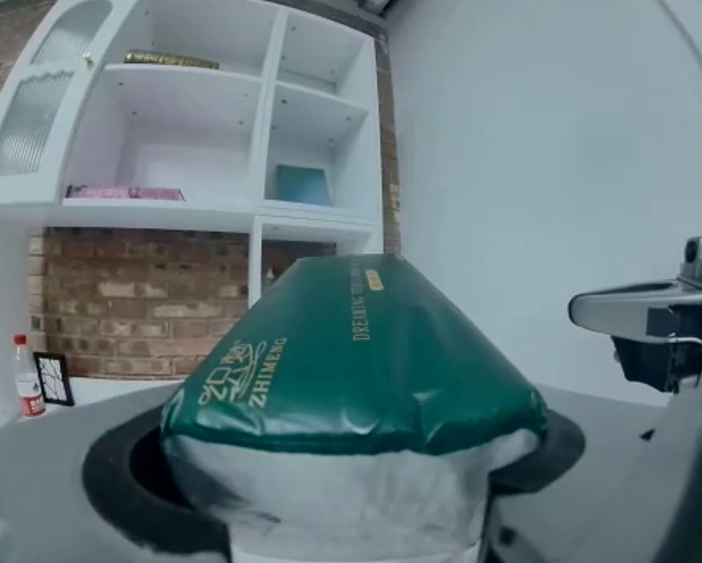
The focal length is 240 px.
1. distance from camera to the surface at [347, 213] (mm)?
about 530 mm
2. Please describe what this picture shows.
A green and white pack with gold lettering fills the foreground, with white shelving, a brick wall, a red-capped bottle and a small black frame behind it, and part of a mechanical device at the right.
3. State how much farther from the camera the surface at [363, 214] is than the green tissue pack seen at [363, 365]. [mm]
about 478 mm
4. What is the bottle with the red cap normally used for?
Holding a drink
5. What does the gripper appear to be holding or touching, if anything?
A green and white plastic-wrapped pack
